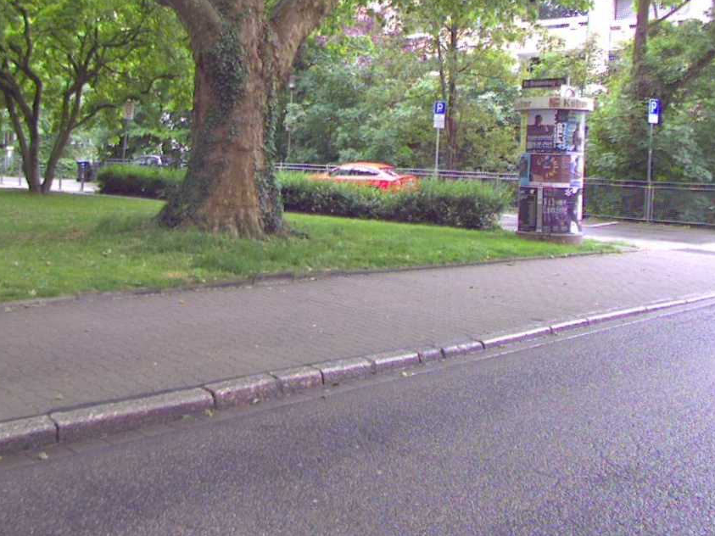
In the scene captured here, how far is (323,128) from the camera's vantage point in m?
35.4

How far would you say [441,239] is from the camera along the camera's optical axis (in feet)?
47.7

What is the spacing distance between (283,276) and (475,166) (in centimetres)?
2245

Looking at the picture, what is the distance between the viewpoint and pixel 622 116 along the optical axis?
94.8ft

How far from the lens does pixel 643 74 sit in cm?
2710

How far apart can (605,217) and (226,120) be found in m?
17.2

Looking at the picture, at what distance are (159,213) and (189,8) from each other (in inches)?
113

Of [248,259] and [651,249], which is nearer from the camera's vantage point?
[248,259]

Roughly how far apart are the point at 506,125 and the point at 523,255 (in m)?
23.7

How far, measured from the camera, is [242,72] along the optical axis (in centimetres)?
1180

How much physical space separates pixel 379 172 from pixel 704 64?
10027mm

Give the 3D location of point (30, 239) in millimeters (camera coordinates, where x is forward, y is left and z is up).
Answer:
(11160, 4521, 349)

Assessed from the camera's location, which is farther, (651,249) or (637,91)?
(637,91)

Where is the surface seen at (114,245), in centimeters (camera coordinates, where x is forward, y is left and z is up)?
(1076, 320, 26)

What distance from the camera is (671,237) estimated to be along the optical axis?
21.2 m

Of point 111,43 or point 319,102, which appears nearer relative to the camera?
point 111,43

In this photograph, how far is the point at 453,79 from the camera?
109 ft

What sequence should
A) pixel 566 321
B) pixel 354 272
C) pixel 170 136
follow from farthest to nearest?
pixel 170 136, pixel 354 272, pixel 566 321

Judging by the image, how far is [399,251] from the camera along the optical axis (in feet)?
41.8

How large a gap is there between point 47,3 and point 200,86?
1568cm

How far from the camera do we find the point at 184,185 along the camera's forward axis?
12.1 m

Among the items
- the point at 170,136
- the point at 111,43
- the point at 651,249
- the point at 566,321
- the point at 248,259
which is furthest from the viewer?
the point at 111,43

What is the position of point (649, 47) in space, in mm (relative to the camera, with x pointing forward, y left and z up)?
(27106, -8754, 6538)
